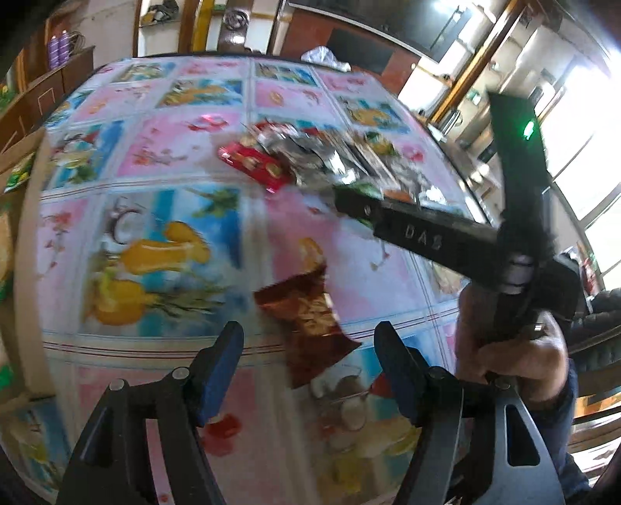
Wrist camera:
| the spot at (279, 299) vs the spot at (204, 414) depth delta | 3.1 inches. |
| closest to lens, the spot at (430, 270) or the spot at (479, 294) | The spot at (479, 294). |
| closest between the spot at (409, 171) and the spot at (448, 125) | The spot at (409, 171). |
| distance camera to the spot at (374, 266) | 8.0 inches. |
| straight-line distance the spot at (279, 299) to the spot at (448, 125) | 96.9 inches. |
